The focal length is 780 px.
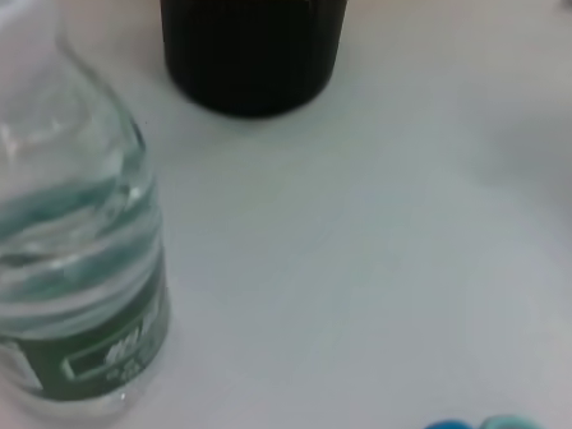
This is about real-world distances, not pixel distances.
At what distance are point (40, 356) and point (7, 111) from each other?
0.287 feet

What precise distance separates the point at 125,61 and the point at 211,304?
12.9 cm

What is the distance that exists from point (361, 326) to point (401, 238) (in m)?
0.043

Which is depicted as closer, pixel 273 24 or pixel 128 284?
pixel 128 284

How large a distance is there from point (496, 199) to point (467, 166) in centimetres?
1.9

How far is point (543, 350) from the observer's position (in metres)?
0.296

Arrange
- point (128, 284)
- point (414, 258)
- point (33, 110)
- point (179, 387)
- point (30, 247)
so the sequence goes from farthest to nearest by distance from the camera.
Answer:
point (414, 258) > point (179, 387) > point (128, 284) > point (30, 247) > point (33, 110)

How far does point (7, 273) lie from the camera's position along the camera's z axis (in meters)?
0.178

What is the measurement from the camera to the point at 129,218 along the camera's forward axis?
18.5cm

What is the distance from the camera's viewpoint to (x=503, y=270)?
313mm

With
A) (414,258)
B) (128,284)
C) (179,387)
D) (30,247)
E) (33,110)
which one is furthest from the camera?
(414,258)

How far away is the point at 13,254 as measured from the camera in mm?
174

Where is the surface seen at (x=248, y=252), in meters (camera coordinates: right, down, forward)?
(-0.015, 0.015, 0.308)

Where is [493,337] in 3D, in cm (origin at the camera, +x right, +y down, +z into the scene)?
(7.7, 4.6, 29.7)

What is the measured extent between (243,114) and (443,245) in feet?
0.336

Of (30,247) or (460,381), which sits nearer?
(30,247)

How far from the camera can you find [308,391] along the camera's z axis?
280 mm

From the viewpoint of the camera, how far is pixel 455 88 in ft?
1.187

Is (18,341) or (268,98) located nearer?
(18,341)

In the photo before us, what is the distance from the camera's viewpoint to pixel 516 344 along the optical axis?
296 millimetres

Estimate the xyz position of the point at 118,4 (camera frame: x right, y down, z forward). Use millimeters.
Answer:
(-82, -103, 375)

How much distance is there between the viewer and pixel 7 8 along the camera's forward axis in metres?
0.129

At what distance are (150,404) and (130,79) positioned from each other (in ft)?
0.495
